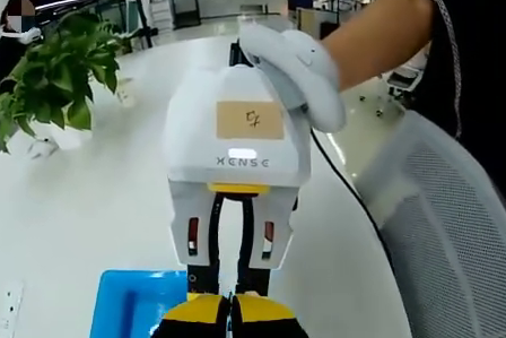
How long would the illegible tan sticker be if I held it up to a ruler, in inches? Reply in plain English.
That's around 1.0 inches.
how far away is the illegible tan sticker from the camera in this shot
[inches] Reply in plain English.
3.5 inches from the camera.
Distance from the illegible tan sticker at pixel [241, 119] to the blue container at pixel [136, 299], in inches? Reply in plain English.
~10.7 inches
